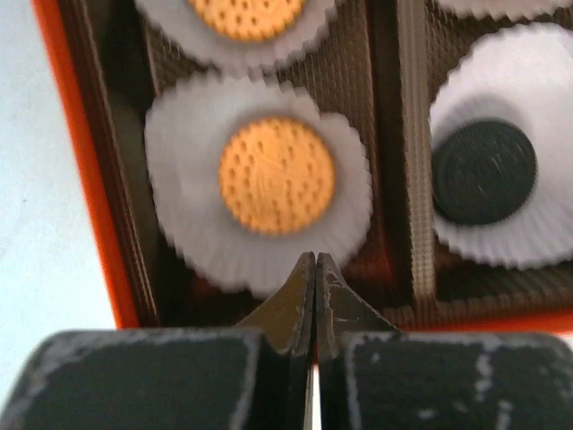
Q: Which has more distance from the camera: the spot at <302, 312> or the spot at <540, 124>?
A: The spot at <540, 124> lies farther out.
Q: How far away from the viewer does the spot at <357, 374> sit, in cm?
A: Approximately 3.1 centimetres.
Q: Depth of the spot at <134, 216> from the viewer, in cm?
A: Around 13.9 centimetres.
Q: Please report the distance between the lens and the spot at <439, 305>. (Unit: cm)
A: Maybe 13.8 centimetres.
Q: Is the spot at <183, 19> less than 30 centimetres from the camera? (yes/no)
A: yes
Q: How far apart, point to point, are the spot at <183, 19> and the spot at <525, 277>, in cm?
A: Around 17.0 centimetres.
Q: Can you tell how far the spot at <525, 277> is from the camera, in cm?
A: That's 14.9 centimetres.
